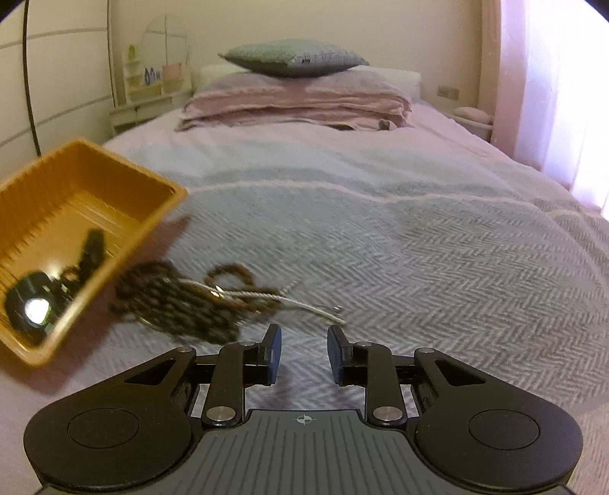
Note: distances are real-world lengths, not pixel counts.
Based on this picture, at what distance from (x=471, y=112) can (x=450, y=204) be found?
1.58 m

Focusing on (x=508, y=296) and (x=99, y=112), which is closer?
(x=508, y=296)

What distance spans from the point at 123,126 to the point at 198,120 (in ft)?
4.77

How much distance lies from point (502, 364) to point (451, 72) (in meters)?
2.19

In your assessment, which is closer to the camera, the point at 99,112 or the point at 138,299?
the point at 138,299

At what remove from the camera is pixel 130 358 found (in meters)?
0.17

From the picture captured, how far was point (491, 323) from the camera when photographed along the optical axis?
0.19 meters

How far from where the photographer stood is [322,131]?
0.72m

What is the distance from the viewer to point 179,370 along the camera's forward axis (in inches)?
2.86

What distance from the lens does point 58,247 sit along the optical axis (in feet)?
0.80

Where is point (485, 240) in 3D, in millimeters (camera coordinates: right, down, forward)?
(203, -27, 271)

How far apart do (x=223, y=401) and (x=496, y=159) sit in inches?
32.15

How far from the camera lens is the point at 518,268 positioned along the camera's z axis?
0.732ft

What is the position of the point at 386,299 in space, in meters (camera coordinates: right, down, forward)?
(0.069, 0.030, 0.231)

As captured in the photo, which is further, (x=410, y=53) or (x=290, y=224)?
(x=410, y=53)

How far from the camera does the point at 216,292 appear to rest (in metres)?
0.23

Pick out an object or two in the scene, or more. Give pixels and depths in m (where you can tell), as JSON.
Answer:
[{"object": "grey-green pillow", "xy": [293, 59], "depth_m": 0.686}, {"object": "cord", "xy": [304, 306]}, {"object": "tray", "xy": [125, 179], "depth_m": 0.307}, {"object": "bed", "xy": [418, 248], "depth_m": 0.284}]

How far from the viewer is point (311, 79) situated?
2.534ft
